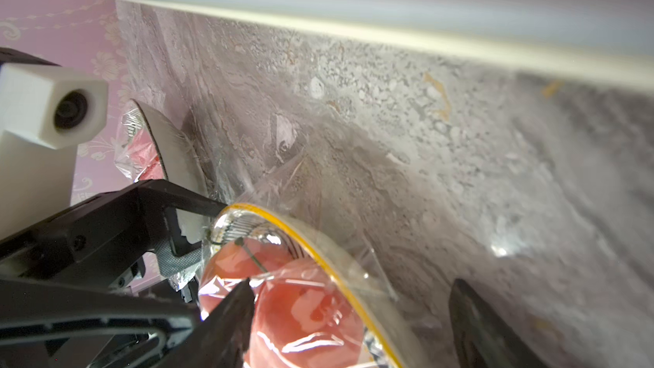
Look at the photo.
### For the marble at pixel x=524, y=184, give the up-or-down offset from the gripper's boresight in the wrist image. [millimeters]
45 mm up.

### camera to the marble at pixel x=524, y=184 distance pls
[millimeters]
Approx. 76 mm.

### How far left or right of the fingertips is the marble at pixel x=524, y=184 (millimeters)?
51 mm to the right.

